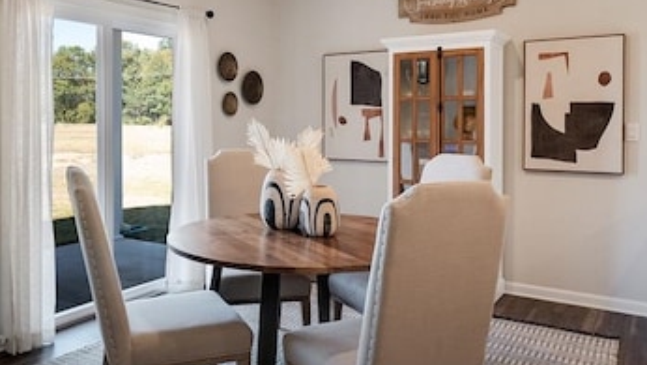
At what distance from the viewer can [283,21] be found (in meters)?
5.56

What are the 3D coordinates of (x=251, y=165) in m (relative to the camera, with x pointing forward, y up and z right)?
(3.58, 0.10, -0.43)

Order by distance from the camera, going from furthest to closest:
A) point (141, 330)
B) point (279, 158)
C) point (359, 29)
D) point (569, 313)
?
1. point (359, 29)
2. point (569, 313)
3. point (279, 158)
4. point (141, 330)

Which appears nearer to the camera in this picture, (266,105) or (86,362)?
(86,362)

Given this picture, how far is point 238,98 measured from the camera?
203 inches

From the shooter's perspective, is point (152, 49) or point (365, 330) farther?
point (152, 49)

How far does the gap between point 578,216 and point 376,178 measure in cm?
155

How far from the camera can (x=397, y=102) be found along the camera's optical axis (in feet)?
15.1

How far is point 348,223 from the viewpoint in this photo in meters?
2.99

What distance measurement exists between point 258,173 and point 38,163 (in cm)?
124

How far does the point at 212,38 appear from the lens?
4875mm

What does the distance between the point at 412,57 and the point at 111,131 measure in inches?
86.6

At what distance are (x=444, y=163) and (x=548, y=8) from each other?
1865 millimetres

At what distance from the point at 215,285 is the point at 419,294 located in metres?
1.44

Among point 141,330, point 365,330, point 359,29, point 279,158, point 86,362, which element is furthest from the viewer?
point 359,29

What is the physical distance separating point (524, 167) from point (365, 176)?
50.3 inches

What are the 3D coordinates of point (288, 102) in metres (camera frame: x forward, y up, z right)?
(5.56, 0.72, -0.32)

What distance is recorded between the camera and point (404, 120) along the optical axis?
4607 millimetres

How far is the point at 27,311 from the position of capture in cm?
324

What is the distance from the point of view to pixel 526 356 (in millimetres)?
3383

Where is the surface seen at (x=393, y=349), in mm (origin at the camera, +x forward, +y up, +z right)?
(1786, -481, 199)

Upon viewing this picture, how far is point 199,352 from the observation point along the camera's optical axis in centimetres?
223
